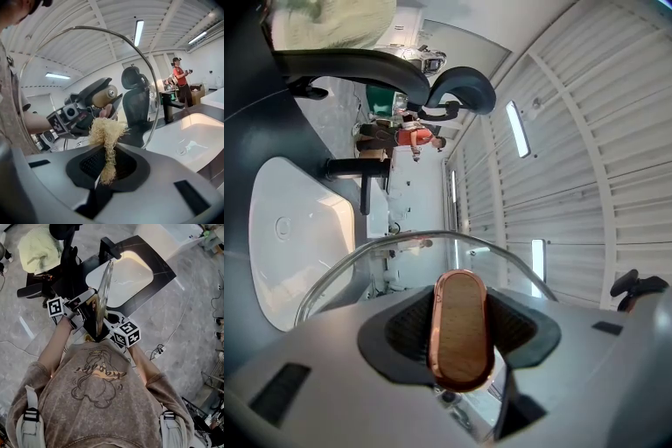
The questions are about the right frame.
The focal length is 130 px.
How far away from the viewer does the oval wooden knob at <461, 306> sit? No need to be exact. Use a full sentence.
As far as I can tell, the oval wooden knob at <461, 306> is 89 mm from the camera.

Compute the depth of point <542, 160> in camera coordinates. No need to be exact. Use a full sentence.
Point <542, 160> is at a depth of 1591 mm.

how far apart the oval wooden knob at <461, 306> and point <545, 206>
No need to be exact. Use a full sentence.
Between the oval wooden knob at <461, 306> and point <545, 206>, the distance is 2136 mm.

